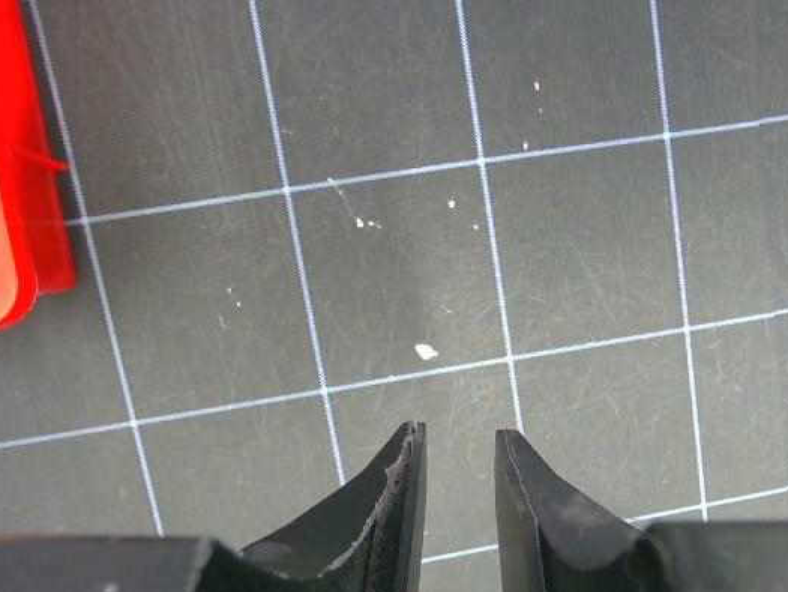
**Along the direction of approach, how far does the white strip at (x=69, y=151) lie ahead of the tips? Roughly is fine.**
19 cm

**Does the white strip at (x=69, y=151) lie left or right of the jaws?**
left

